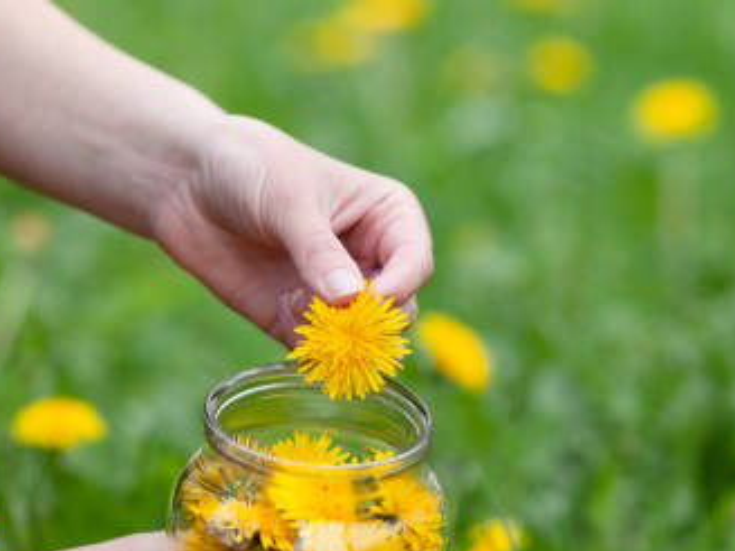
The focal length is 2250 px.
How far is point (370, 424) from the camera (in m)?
0.724
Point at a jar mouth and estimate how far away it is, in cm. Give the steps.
Pixel: (314, 415)
Edges: (205, 408), (433, 433)
Span in the image = sqrt((433 - 205)**2 + (433 - 408)**2) = 229 px
True span ~ 7.2 cm
Distance = focal length * true span / span in the image = 2250 * 7.2 / 229 = 70.7 cm
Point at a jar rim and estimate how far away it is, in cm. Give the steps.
Pixel: (296, 379)
Edges: (202, 411), (433, 435)
Span in the image = sqrt((433 - 202)**2 + (435 - 411)**2) = 232 px
True span ~ 7.1 cm
Distance = focal length * true span / span in the image = 2250 * 7.1 / 232 = 68.9 cm
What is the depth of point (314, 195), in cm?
71.3
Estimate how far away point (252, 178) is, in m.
0.723
